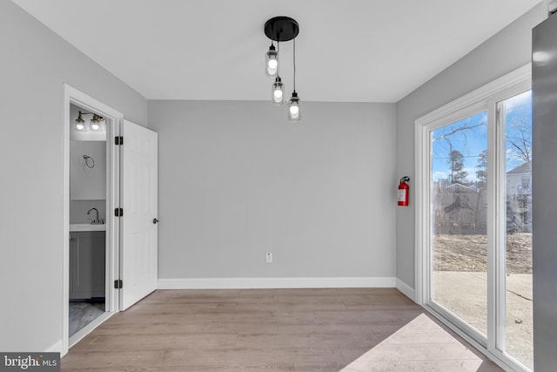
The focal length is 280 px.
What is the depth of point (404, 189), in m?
3.458
